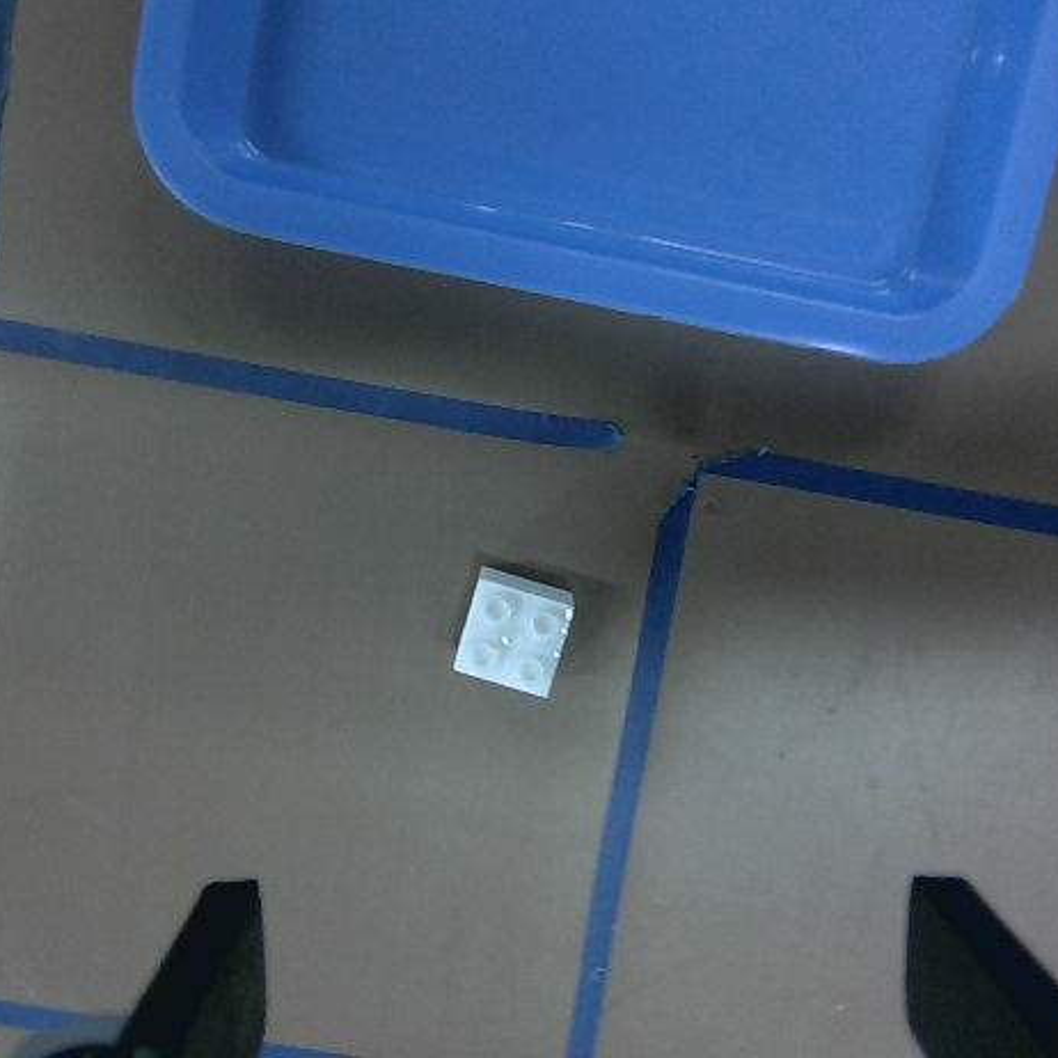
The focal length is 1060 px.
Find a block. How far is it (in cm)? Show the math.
Position in the image: (516, 635)
Edge pixels: (499, 684), (530, 578)
Span in the image = √((530 - 499)² + (684 - 578)²) = 110 px
Physical span ≈ 3.6 cm
Distance = focal length × physical span / span in the image = 1060 × 3.6 / 110 = 34.7 cm
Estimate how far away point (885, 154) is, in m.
0.320
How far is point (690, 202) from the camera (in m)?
0.322
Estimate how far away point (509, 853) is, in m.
0.357
